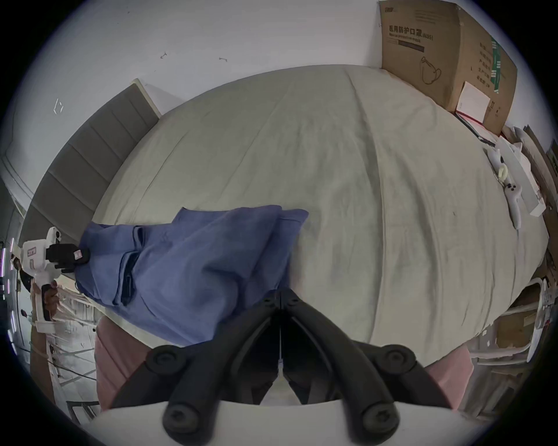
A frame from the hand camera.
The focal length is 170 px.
Find which of the point at x=356, y=121 and the point at x=324, y=176 lies farther from the camera.
point at x=356, y=121

So how much further back is the point at x=307, y=83 than the point at x=320, y=362, then? Report lengths in cm.
38.0

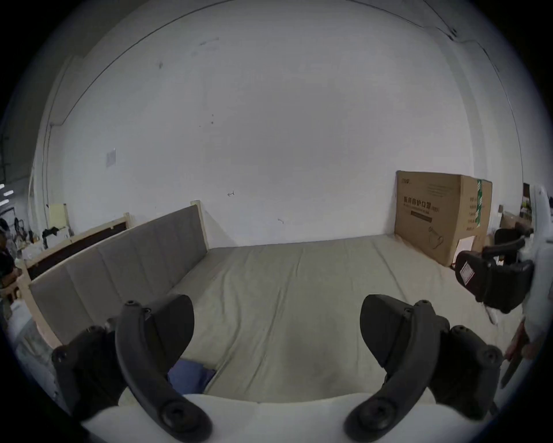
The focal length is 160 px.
Find which of the point at x=165, y=280 and the point at x=178, y=187 lies farther from the camera.
point at x=178, y=187

So how much further back is the point at x=236, y=102 than the point at x=220, y=360, then? Report lengths in cm.
58.4

